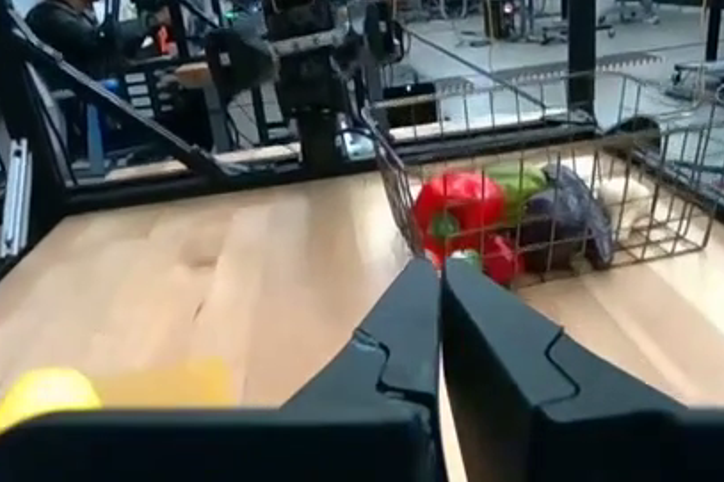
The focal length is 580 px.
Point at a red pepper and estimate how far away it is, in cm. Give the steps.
Position in the image: (459, 201)
Endpoints: (413, 212), (504, 212)
Size in pixels = 504 - 413 = 91 px
Real size ~ 7.8 cm
Distance = focal length * real size / size in pixels = 580 * 7.8 / 91 = 49.7 cm
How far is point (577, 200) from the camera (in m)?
0.504
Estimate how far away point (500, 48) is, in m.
4.749
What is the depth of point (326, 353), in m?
0.418
